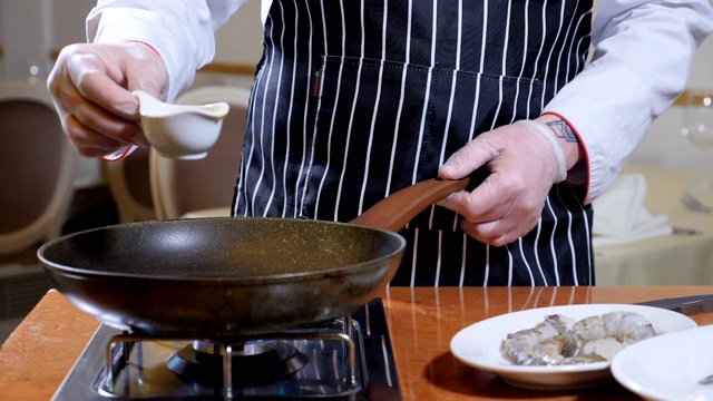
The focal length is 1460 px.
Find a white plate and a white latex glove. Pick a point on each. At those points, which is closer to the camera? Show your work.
White plate: pixel (555, 375), depth ≈ 107.2 cm
White latex glove: pixel (507, 181), depth ≈ 143.8 cm
Depths: 107.2 < 143.8
Answer: white plate
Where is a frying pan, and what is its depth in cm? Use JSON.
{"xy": [235, 270], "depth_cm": 123.9}
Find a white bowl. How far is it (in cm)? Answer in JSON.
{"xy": [181, 126], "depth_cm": 115.6}
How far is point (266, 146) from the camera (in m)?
1.63
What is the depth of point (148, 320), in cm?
103.6
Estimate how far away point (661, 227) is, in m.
2.44
